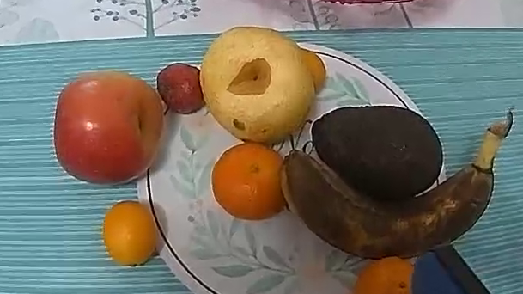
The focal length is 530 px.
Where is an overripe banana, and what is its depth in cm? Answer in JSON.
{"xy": [386, 206], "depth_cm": 28.2}
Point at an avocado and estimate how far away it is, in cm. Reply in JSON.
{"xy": [377, 150], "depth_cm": 29.0}
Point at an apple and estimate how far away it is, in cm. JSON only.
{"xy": [108, 126], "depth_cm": 28.7}
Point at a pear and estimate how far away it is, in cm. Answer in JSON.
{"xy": [257, 82], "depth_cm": 30.9}
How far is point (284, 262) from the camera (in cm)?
29.7
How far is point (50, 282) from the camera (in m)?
0.292
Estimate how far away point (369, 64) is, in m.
0.378
